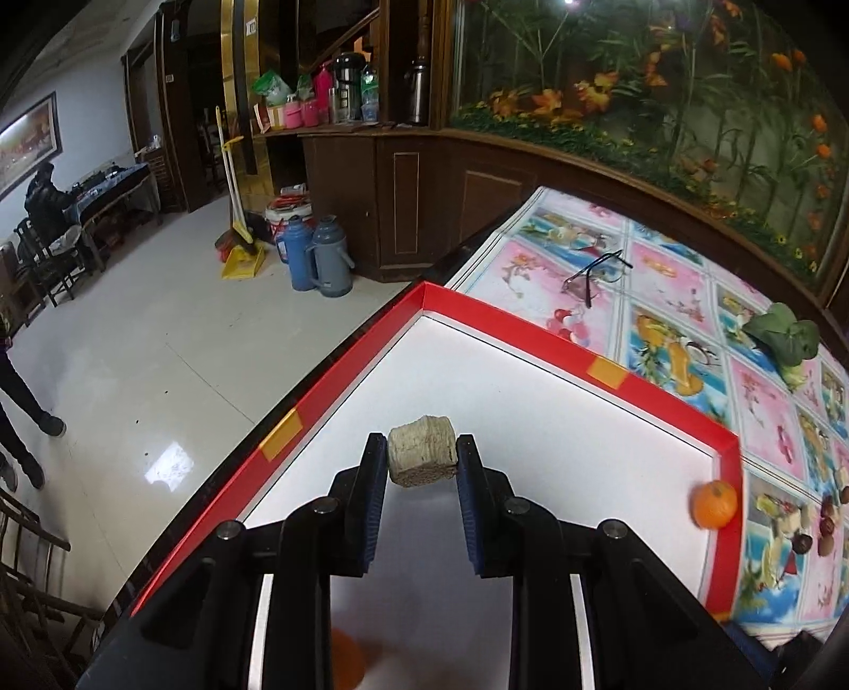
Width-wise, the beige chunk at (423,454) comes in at 2.4 cm.
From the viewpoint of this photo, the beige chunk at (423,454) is 10.8 cm away.
